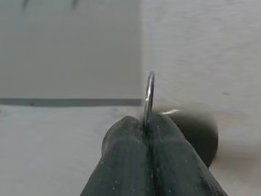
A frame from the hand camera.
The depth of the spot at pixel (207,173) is 6.9 cm.
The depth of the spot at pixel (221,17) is 32.3 cm.
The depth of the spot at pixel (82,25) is 33.9 cm.
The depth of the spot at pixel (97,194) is 6.1 cm.
